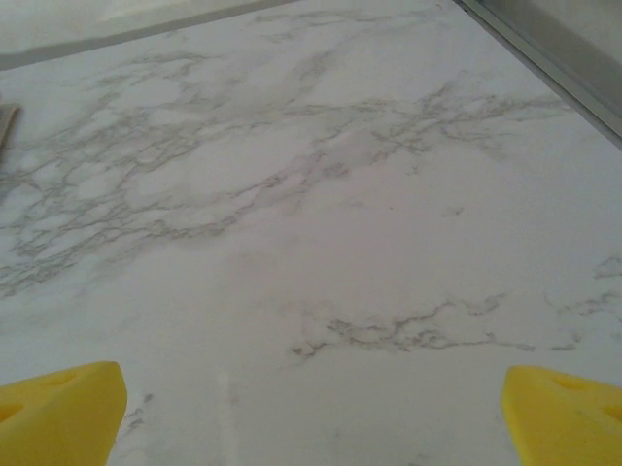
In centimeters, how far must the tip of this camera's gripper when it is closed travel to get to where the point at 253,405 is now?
7.5

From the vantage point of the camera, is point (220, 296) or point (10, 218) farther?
point (10, 218)

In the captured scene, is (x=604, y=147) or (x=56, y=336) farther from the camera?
(x=604, y=147)

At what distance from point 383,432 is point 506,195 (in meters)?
0.137

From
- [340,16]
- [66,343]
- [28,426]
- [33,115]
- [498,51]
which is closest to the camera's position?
[28,426]

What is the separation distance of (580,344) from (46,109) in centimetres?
39.1

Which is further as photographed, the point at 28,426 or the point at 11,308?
the point at 11,308

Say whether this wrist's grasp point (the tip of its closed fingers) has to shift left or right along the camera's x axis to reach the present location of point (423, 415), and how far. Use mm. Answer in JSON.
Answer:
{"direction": "right", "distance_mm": 43}

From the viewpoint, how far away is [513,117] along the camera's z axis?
0.238 meters

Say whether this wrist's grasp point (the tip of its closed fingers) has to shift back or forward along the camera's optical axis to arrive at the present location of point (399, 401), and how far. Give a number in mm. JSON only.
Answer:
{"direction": "forward", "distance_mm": 57}

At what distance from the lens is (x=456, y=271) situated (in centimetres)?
18.0

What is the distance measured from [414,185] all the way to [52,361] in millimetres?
202

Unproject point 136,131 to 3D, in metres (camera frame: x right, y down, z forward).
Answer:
(-0.127, -0.076, 0.277)

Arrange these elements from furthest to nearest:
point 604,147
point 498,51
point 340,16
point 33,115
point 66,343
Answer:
point 340,16 → point 33,115 → point 498,51 → point 604,147 → point 66,343

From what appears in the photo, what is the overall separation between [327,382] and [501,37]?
30.7cm

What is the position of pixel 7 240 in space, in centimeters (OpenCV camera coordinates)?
(-18.2, 0.2, 22.7)

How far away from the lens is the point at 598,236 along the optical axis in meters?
0.182

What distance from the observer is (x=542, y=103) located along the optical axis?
0.243 meters

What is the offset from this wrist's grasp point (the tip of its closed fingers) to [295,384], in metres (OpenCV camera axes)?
(-0.007, 0.026, 0.065)

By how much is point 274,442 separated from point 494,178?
0.173 meters

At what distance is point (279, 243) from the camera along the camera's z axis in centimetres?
20.2

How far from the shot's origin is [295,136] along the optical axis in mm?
252

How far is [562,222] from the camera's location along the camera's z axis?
18.9cm

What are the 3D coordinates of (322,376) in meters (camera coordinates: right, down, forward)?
(0.005, 0.058, 0.159)

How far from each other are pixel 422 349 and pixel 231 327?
85mm

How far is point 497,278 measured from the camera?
0.577 ft

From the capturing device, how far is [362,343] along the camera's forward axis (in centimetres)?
16.5
